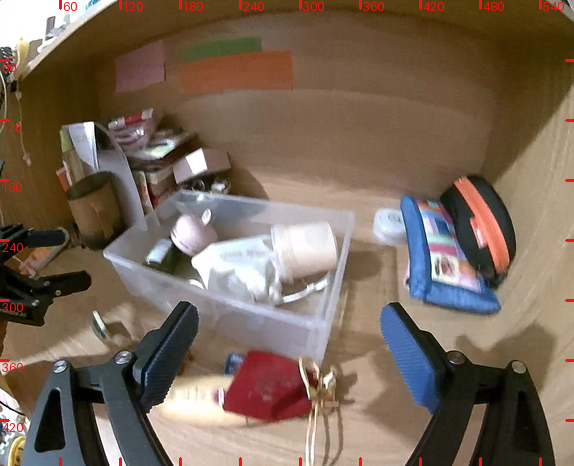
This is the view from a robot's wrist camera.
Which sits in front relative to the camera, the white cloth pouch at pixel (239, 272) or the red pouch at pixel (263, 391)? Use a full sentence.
Weighing the white cloth pouch at pixel (239, 272) against the red pouch at pixel (263, 391) for camera distance, the nearer is the red pouch.

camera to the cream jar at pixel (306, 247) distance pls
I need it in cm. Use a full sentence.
The cream jar at pixel (306, 247) sits 25.7 centimeters from the camera.

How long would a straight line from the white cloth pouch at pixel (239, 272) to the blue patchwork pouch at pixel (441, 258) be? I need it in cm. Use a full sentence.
Between the white cloth pouch at pixel (239, 272) and the blue patchwork pouch at pixel (441, 258), the distance is 22.1 centimeters.

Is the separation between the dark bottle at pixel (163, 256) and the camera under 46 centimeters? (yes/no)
yes

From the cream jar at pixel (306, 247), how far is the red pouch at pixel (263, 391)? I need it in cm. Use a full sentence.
The distance of the cream jar at pixel (306, 247) from the red pouch at pixel (263, 391) is about 14.7 centimeters.

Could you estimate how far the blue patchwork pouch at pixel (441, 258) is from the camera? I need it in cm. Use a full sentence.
Along the camera's viewing axis, the blue patchwork pouch at pixel (441, 258) is 23.7 centimeters out.

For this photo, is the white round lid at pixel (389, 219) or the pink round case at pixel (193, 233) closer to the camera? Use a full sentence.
Comparing the white round lid at pixel (389, 219) and the pink round case at pixel (193, 233), the smaller distance from the camera belongs to the pink round case.

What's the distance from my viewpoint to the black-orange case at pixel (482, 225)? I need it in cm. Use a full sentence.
The z-distance from the camera to the black-orange case at pixel (482, 225) is 21.0 centimeters.

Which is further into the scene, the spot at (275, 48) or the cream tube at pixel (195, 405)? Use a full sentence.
For the spot at (275, 48) versus the cream tube at pixel (195, 405), the deeper object is the spot at (275, 48).

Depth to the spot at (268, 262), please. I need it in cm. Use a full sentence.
The estimated depth of the spot at (268, 262) from the camera is 26.0 centimeters.

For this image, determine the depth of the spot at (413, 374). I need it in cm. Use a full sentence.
From where the picture was taken, the spot at (413, 374) is about 6.9 centimeters away.

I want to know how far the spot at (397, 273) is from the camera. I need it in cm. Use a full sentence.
From the lens, the spot at (397, 273) is about 31.0 centimeters away.

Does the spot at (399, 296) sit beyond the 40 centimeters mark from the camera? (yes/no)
no

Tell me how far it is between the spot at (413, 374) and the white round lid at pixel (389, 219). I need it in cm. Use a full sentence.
The distance separating the spot at (413, 374) and the white round lid at pixel (389, 219) is roughly 32.5 centimeters.

